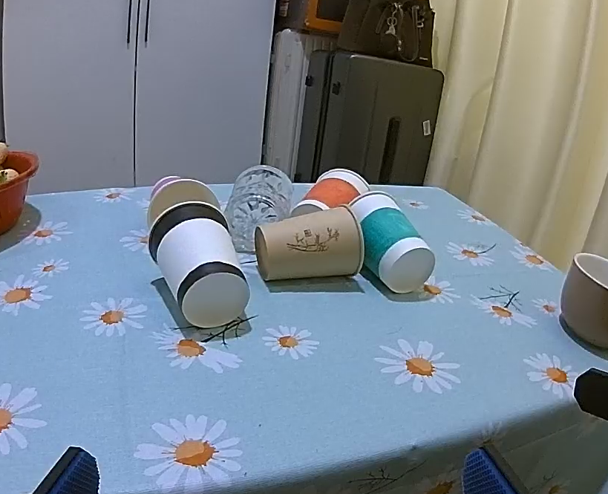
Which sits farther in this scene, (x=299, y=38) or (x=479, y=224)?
(x=299, y=38)

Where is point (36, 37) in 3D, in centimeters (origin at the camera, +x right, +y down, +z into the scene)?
(-93.1, -79.9, 132.5)

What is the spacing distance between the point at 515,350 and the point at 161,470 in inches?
12.39

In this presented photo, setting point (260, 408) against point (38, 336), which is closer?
point (260, 408)

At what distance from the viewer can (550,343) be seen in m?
0.39

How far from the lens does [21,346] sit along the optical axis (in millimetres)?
295

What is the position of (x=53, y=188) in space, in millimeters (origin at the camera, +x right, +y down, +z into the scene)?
(-959, -261, 1589)

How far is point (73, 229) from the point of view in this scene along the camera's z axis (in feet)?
1.61

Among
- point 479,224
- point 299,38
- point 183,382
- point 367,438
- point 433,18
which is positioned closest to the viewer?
point 367,438

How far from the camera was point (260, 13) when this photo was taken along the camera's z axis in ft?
5.23

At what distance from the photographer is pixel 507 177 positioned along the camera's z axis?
124.2 centimetres

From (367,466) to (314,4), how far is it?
1.49m

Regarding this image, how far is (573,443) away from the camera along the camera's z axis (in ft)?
1.17

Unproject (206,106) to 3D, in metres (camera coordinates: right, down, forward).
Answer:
(-0.364, -0.550, 1.689)

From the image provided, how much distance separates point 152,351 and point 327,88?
1.25 meters

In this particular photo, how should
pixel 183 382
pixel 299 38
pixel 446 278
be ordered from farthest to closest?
pixel 299 38 → pixel 446 278 → pixel 183 382

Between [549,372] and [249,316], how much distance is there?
10.53 inches

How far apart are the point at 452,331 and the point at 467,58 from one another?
1197mm

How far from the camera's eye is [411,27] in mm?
1331

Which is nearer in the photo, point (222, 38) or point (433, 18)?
point (433, 18)

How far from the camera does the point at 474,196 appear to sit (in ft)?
4.44

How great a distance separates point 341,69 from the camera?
1329 mm

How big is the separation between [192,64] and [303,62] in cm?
41.0
